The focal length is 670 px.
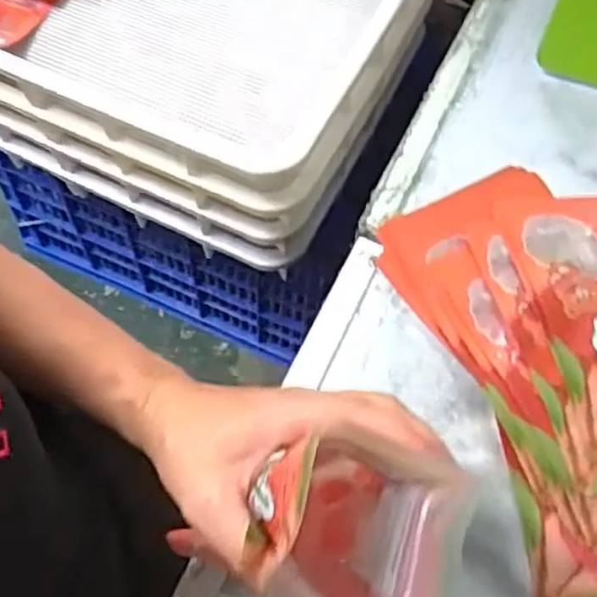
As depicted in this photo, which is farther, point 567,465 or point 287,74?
point 287,74

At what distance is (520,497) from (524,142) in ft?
1.098

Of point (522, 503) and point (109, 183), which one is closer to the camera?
point (522, 503)

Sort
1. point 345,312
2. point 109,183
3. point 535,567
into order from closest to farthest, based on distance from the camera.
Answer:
1. point 535,567
2. point 345,312
3. point 109,183

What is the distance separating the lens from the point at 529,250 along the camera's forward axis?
22.62 inches

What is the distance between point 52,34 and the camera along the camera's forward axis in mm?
738

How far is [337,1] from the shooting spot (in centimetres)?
74.4

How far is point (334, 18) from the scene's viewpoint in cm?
73.3

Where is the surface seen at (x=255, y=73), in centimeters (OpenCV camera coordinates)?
(-4.9, -25.5, 72.6)

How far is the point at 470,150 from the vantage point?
65.8 centimetres

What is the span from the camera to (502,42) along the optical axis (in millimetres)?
709

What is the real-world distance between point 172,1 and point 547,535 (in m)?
0.668

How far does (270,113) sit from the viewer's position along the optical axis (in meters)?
0.701

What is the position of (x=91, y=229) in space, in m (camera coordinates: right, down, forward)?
(-0.345, -0.120, 1.119)

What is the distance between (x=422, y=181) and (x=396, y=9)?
0.249 m

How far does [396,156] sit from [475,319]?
185 mm

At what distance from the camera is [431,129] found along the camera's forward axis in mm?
663

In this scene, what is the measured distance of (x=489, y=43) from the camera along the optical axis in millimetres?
711

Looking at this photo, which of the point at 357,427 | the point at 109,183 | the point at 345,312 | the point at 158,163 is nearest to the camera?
the point at 357,427

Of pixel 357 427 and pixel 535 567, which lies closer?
pixel 357 427

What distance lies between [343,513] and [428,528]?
0.303 ft

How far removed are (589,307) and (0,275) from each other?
1.416 feet

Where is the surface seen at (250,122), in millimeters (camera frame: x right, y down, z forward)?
(-51, -190, 698)
